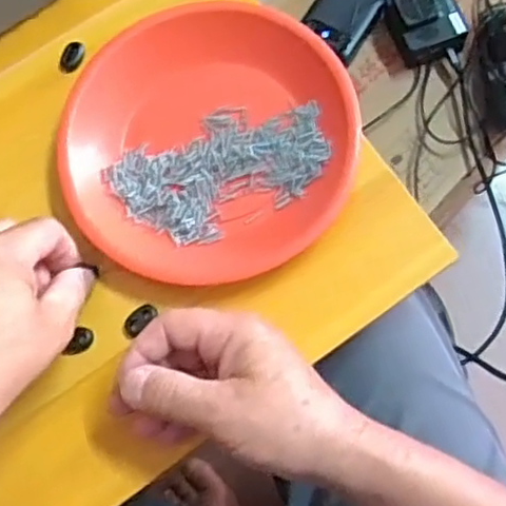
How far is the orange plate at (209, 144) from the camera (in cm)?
47.3
